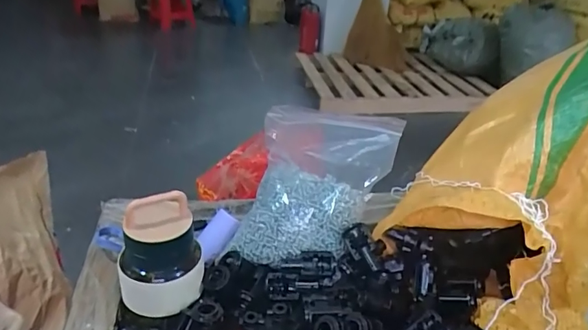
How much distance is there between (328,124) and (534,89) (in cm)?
20.9

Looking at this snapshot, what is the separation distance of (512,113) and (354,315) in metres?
0.256

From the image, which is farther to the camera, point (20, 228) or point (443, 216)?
point (20, 228)

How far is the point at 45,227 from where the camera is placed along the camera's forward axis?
0.920 metres

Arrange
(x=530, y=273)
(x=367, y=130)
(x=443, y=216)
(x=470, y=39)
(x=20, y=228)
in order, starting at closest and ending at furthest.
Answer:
1. (x=530, y=273)
2. (x=443, y=216)
3. (x=367, y=130)
4. (x=20, y=228)
5. (x=470, y=39)

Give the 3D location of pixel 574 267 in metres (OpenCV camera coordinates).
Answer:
(0.233, 0.086, 0.376)

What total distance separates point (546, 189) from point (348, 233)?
0.194 metres

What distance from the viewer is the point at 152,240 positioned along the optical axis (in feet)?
1.263

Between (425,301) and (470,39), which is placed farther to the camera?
(470,39)

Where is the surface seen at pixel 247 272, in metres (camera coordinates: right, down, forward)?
(-0.048, 0.112, 0.466)

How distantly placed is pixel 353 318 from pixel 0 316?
0.266 meters

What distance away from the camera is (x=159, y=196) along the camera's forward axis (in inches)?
15.86

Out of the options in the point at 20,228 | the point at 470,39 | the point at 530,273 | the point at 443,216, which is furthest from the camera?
the point at 470,39

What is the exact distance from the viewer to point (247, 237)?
1.551ft

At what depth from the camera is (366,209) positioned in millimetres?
582

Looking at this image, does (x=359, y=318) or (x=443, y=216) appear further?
(x=443, y=216)

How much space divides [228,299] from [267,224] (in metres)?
0.086

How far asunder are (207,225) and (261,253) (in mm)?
99

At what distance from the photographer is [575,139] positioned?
41.4 centimetres

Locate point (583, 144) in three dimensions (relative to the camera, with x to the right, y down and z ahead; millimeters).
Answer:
(267, -19, 416)

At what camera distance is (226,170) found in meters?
0.850

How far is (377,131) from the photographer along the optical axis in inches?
20.71

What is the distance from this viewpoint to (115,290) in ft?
1.463
